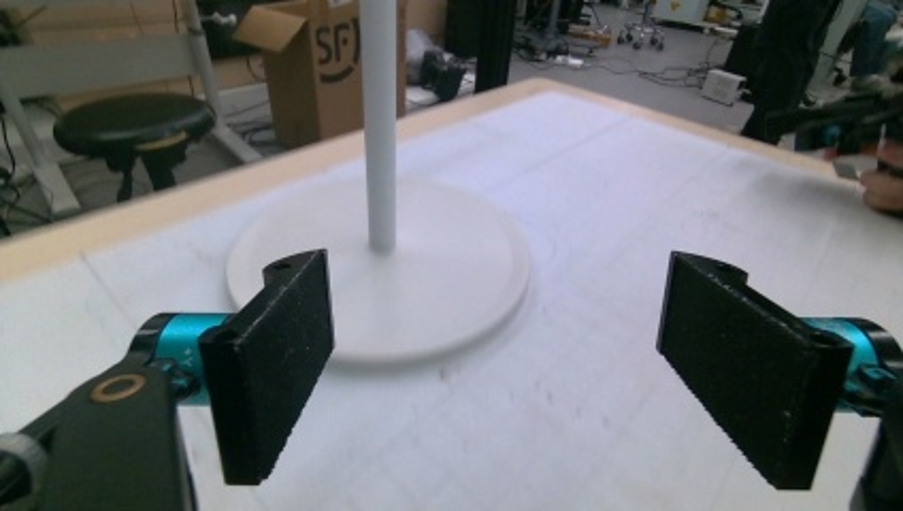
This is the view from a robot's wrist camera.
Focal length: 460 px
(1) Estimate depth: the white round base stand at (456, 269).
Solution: 12.3 inches.
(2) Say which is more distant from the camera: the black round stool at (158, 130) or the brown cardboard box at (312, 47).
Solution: The brown cardboard box.
